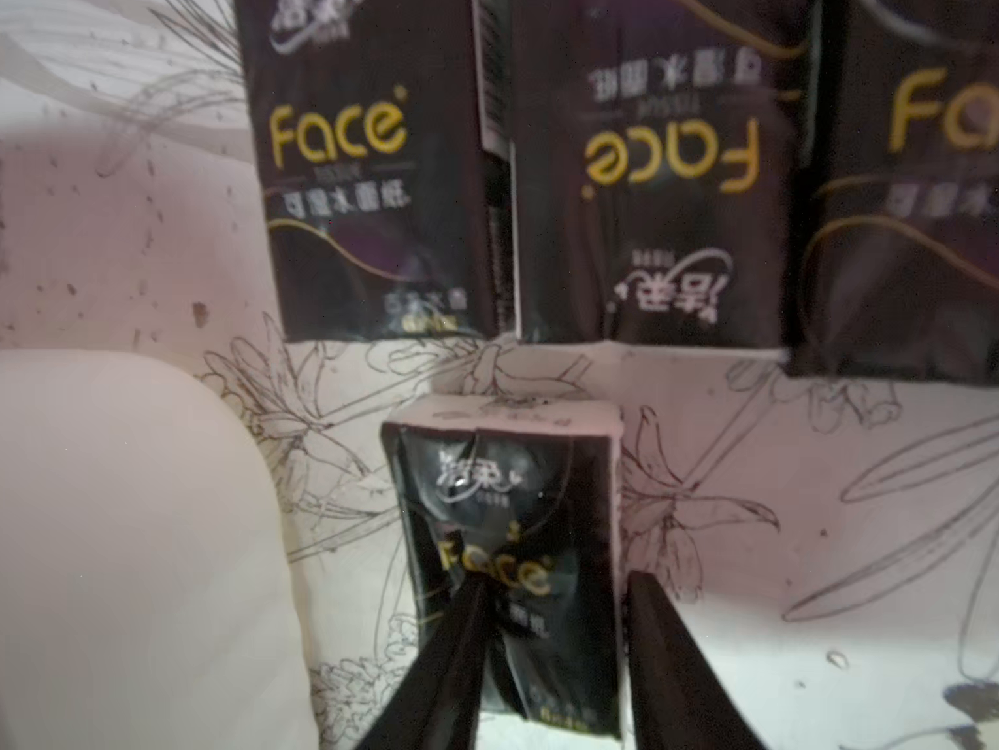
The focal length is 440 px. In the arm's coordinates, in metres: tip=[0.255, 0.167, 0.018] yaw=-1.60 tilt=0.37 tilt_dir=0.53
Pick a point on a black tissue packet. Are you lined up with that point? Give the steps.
Black tissue packet: at (505, 495)
Spot straight below the gripper: (561, 601)
Gap right in the picture: about -0.009 m
Gap up in the picture: about 0.027 m
Picture right, in the arm's axes = (cos(yaw), sin(yaw)) = (cos(-1.60), sin(-1.60)) = (-0.029, -1.000)
Picture up, in the arm's axes = (-sin(yaw), cos(yaw)) = (1.000, -0.029)
Move = gap right * picture right + gap up * picture up = -0.009 * (-0.029, -1.000) + 0.027 * (1.000, -0.029) = (0.027, 0.008) m
New position = tip + move = (0.255, 0.167) + (0.027, 0.008) = (0.282, 0.175) m
Distance to move = sqrt(0.027^2 + 0.008^2) = 0.028 m
Lined up (within 0.02 m)? 0.028 >= 0.02, so no
